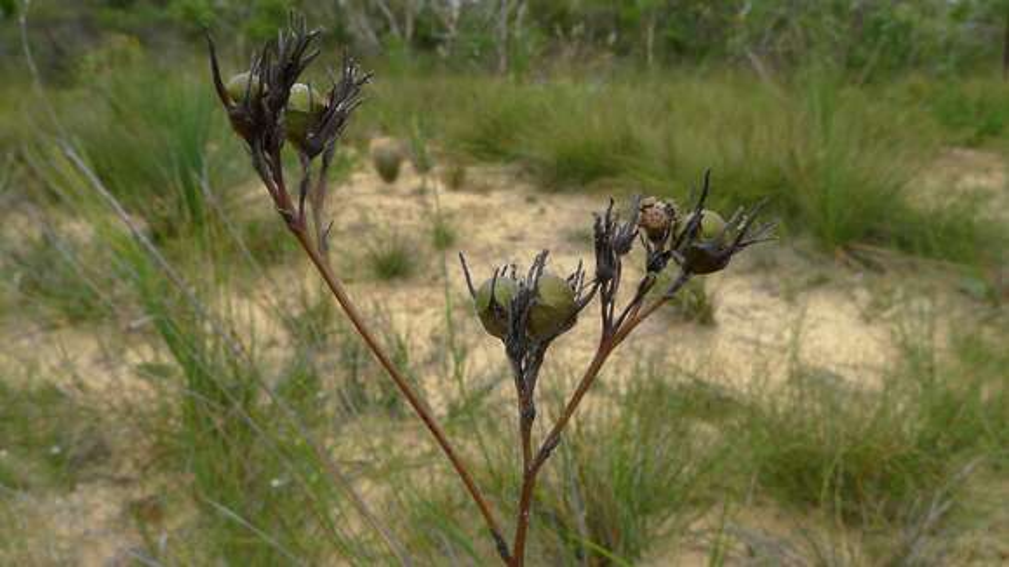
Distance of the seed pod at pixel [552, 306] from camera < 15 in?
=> yes
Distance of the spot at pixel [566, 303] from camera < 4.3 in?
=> no
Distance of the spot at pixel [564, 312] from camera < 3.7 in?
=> no
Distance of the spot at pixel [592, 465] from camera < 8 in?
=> no
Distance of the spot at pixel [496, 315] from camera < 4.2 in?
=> no
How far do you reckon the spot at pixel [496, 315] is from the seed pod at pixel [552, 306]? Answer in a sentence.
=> The actual distance between the spot at pixel [496, 315] and the seed pod at pixel [552, 306] is close to 1.1 cm.
